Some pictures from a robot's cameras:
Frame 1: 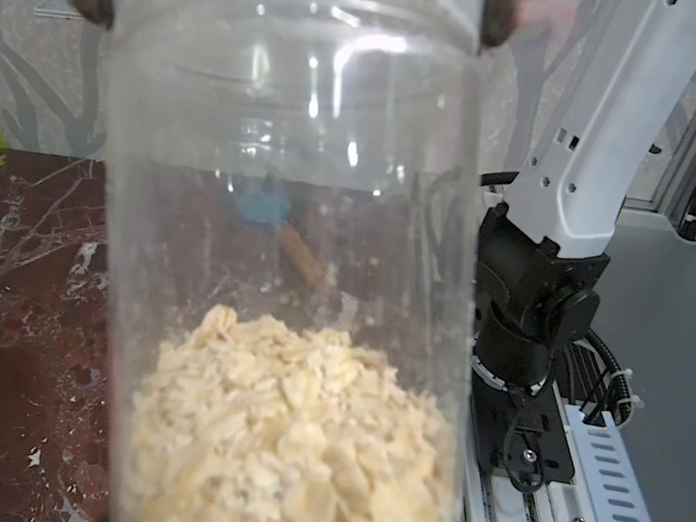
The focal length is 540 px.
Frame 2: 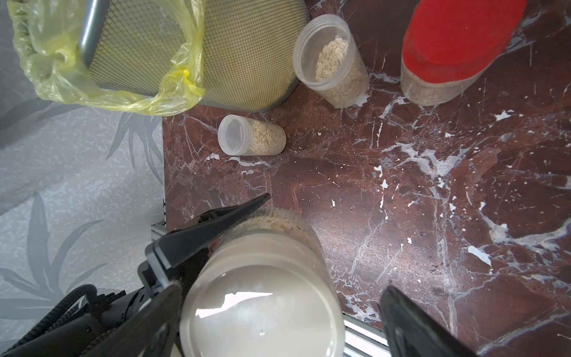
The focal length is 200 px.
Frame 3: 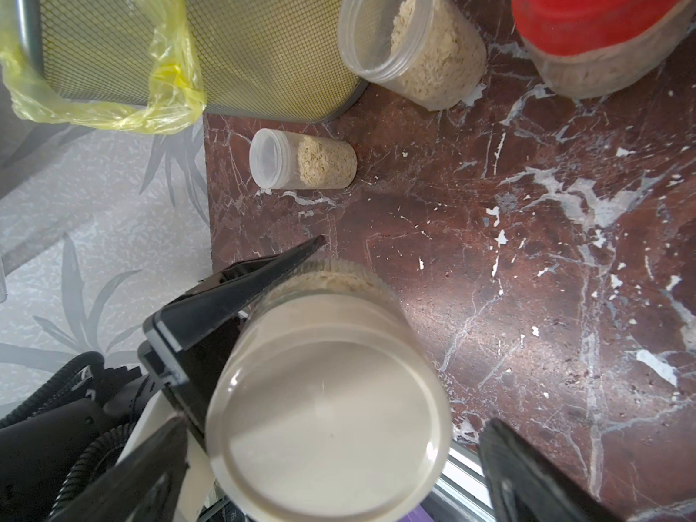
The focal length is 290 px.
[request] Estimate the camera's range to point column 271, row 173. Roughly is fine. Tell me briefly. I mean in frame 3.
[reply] The camera is 29 cm from point column 271, row 173.
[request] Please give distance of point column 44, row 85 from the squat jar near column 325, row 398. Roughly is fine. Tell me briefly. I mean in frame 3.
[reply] Best guess: 23 cm.
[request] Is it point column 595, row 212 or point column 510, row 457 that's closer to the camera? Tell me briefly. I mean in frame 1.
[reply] Closer: point column 595, row 212
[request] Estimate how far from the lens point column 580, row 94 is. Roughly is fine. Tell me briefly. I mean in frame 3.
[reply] Around 21 cm.
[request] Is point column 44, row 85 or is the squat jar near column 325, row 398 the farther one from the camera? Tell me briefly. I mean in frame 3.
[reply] Point column 44, row 85 lies farther out.
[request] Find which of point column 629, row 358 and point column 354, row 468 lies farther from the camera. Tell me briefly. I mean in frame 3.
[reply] That's point column 629, row 358.
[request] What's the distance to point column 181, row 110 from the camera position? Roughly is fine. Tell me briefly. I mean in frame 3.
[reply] Looks like 22 cm.
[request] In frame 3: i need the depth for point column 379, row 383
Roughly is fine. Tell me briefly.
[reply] 9 cm from the camera.
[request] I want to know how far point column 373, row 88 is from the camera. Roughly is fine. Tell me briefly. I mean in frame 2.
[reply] I'd say 30 cm.
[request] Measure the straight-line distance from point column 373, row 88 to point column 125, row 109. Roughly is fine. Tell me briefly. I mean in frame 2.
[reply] Somewhere around 32 cm.
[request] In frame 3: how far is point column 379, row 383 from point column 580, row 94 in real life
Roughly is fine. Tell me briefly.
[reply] That's roughly 24 cm.
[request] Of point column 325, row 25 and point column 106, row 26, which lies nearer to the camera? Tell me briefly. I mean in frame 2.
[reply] Going with point column 106, row 26.
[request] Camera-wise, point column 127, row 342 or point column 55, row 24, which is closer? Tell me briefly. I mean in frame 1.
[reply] Point column 127, row 342 sits closer.
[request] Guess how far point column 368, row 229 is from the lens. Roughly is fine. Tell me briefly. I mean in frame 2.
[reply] It's 32 cm away.
